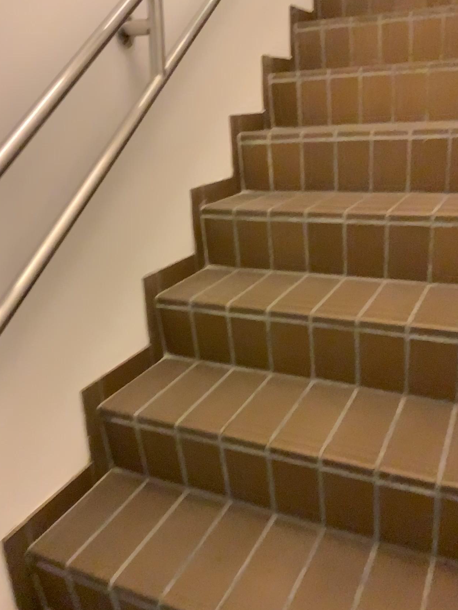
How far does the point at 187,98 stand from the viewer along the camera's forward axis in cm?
160

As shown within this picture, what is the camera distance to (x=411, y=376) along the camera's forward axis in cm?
129

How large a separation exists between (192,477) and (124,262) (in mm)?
527

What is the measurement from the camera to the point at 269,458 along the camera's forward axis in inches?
46.2

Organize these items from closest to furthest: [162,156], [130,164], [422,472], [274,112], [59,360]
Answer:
[422,472], [59,360], [130,164], [162,156], [274,112]

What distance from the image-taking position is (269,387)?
4.58 feet

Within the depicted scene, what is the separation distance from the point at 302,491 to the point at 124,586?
38 cm

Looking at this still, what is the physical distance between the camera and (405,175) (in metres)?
1.67

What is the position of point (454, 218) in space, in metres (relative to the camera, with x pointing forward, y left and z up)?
(1.40, -0.54, 0.21)

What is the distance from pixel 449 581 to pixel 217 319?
75 cm

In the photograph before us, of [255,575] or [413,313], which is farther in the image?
[413,313]

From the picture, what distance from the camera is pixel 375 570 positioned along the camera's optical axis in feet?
3.54

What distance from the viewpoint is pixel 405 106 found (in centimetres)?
188

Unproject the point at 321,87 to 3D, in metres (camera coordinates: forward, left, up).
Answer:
(2.07, -0.33, 0.77)

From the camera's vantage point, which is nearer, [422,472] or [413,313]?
[422,472]

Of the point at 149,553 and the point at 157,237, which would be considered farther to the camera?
the point at 157,237

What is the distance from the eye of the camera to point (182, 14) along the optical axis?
153cm

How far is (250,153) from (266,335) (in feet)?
2.37

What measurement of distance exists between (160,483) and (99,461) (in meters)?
0.16

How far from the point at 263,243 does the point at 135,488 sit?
2.45 feet

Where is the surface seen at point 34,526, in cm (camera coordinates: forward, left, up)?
(120, 40, -46)

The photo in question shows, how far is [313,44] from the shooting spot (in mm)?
2253

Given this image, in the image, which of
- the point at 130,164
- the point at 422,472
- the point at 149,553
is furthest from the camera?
the point at 130,164
